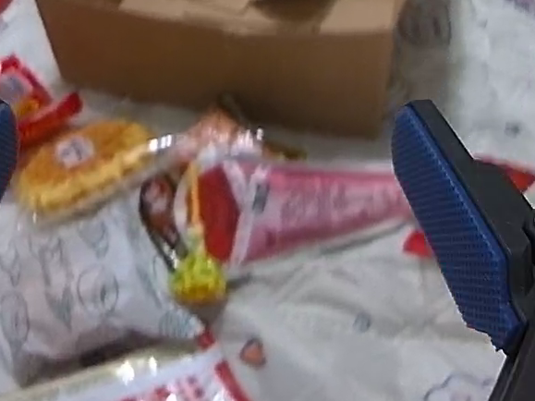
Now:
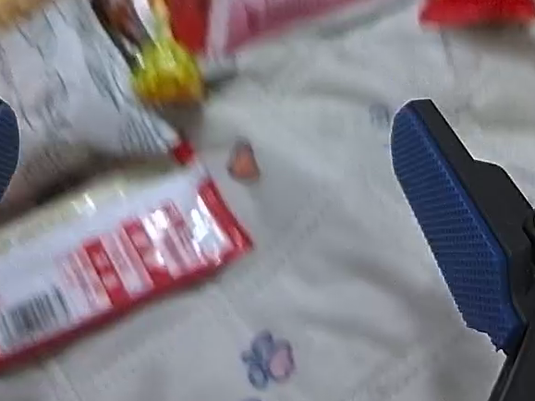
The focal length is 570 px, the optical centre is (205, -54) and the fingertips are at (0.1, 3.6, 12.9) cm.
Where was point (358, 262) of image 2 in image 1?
out of view
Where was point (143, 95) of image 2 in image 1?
[178, 295]
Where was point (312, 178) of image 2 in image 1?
[305, 371]
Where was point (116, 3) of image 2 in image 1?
[159, 210]
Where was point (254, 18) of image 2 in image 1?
[271, 238]
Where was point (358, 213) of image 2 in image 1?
[337, 399]
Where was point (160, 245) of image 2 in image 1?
out of view
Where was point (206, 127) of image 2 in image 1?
[226, 321]
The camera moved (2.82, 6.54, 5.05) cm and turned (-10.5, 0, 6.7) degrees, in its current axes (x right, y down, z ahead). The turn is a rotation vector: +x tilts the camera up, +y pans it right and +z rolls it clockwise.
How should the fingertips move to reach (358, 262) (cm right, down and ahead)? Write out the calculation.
In image 1: out of view, so can't triangulate
Depth by eye ~ 15.9 cm
Right of the camera ~ 4.9 cm
Down from the camera ~ 10.2 cm
Offset = (right, down, depth) - fingertips = (4.9, 10.2, 15.9) - (0.1, 3.6, 12.9) = (4.8, 6.6, 3.0) cm
Would closing now pinch that exact spot? no
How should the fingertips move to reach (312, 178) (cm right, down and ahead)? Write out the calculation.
In image 1: (305, 371)
Lens distortion: too large to triangulate
Depth by eye ~ 18.3 cm
Right of the camera ~ 3.7 cm
Down from the camera ~ 8.0 cm
Offset = (right, down, depth) - fingertips = (3.7, 8.0, 18.3) - (0.1, 3.6, 12.9) = (3.6, 4.4, 5.4) cm
Would closing now pinch that exact spot? no
